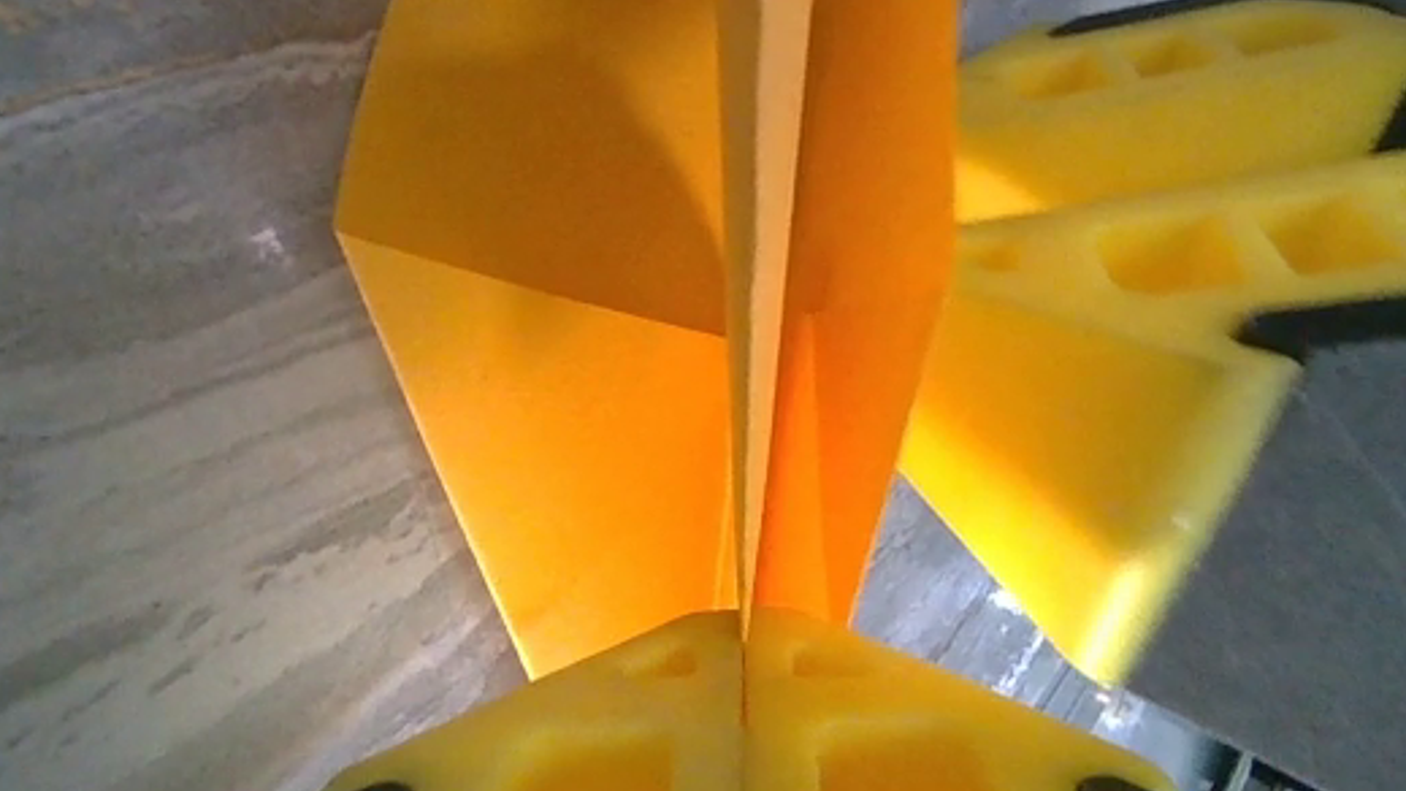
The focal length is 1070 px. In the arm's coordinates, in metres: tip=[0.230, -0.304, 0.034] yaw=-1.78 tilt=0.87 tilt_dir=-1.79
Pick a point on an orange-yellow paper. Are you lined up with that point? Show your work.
Orange-yellow paper: at (648, 201)
Going straight down, the gripper lands at: (621, 595)
Gap right in the picture ≈ 0.005 m
Gap up in the picture ≈ 0.040 m
Picture right, in the arm's axes = (cos(yaw), sin(yaw)) = (cos(-1.78), sin(-1.78)) = (-0.208, -0.978)
Picture up, in the arm's axes = (-sin(yaw), cos(yaw)) = (0.978, -0.208)
Move = gap right · picture right + gap up · picture up = 0.005 · (-0.208, -0.978) + 0.040 · (0.978, -0.208) = (0.038, -0.013) m
New position = tip + move = (0.230, -0.304) + (0.038, -0.013) = (0.268, -0.317) m
Length of the move = √(0.038² + (-0.013)²) = 0.040 m
Lined up (within 0.02 m)? 0.040 ≥ 0.02, so no
